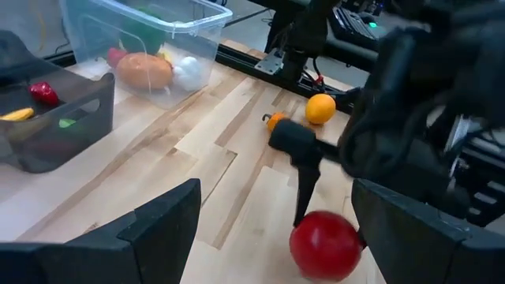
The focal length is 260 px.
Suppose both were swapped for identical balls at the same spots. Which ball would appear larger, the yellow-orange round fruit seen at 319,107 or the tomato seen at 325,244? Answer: The tomato.
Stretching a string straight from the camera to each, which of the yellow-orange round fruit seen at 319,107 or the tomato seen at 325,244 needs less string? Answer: The tomato.
